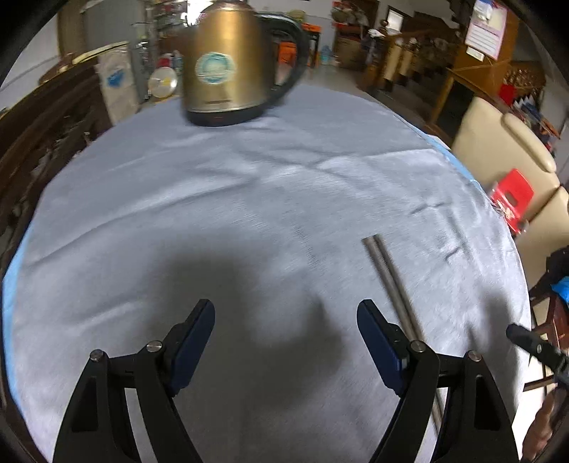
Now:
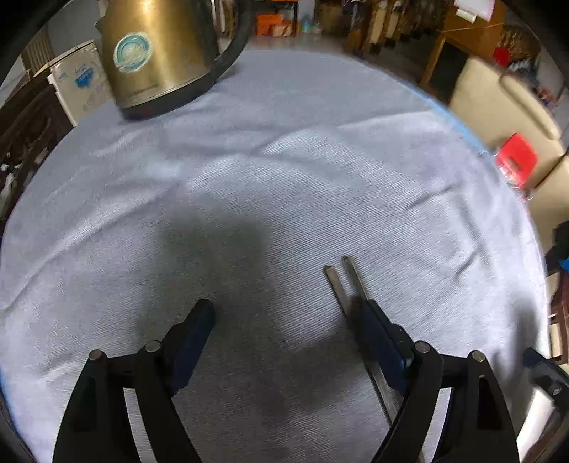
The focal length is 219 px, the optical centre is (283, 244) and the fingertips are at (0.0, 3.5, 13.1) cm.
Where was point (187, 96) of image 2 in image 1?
[249, 115]
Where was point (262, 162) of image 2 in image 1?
[317, 173]
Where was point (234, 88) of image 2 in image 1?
[287, 116]
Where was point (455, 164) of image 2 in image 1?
[447, 188]
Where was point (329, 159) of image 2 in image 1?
[361, 176]
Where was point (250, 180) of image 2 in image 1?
[309, 183]
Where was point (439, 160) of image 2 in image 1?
[434, 185]
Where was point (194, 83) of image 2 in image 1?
[258, 106]
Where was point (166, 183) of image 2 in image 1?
[247, 176]
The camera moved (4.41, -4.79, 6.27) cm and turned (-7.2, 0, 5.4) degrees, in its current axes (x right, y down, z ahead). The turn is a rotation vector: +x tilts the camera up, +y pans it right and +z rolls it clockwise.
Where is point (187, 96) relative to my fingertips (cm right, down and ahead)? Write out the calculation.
Match in image 1: (249, 115)
Lens distortion: too large to triangulate
Depth ≈ 19.7 cm
Right of the camera ≈ -11.5 cm
Down from the camera ≈ -17.6 cm
From the fingertips = (right, down, depth) − fingertips = (-11.5, -17.6, 19.7) − (0.0, 3.5, 13.1) = (-11.5, -21.1, 6.6) cm
Between the fingers? no
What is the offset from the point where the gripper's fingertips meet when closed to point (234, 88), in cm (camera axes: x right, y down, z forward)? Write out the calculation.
Match in image 1: (287, 116)
Lens distortion: too large to triangulate
Depth ≈ 21.1 cm
Right of the camera ≈ -6.0 cm
Down from the camera ≈ -18.8 cm
From the fingertips = (right, down, depth) − fingertips = (-6.0, -18.8, 21.1) − (0.0, 3.5, 13.1) = (-6.0, -22.3, 8.0) cm
Between the fingers? no
